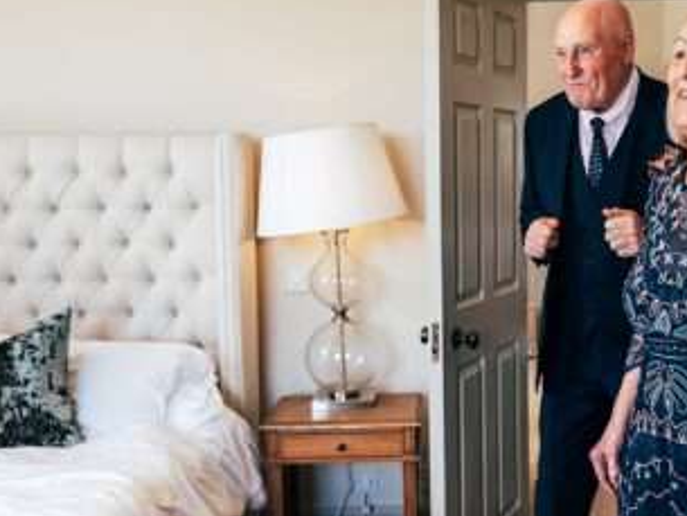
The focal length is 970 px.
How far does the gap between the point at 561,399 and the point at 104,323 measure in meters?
1.69

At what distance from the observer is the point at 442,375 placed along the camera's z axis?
280cm

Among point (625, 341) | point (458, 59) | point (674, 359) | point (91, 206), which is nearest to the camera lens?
point (674, 359)

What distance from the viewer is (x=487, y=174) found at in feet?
10.3

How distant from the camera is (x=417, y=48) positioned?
340cm

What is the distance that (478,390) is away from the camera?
3.08 metres

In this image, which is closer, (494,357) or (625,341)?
(625,341)

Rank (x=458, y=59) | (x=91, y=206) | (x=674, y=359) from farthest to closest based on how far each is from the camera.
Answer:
(x=91, y=206) → (x=458, y=59) → (x=674, y=359)

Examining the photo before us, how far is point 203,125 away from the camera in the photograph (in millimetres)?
3508

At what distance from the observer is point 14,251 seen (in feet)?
11.4

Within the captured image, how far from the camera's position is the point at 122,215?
3400 millimetres

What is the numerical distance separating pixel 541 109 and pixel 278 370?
1488 mm

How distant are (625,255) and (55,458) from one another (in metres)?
1.65

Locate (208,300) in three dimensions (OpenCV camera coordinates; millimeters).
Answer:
(-453, 147, 3363)

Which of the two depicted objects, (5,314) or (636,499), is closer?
(636,499)

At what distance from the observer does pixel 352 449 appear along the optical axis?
309 centimetres

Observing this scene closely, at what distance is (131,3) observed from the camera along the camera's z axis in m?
3.51

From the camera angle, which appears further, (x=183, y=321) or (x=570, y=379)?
(x=183, y=321)

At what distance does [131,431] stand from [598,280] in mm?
1469

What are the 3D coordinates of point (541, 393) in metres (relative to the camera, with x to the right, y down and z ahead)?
(0.54, 0.37, 2.58)

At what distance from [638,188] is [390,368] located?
1.36 m

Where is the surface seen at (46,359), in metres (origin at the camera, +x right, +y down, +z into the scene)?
(-0.87, 0.30, 2.97)

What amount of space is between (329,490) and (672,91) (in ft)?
7.66
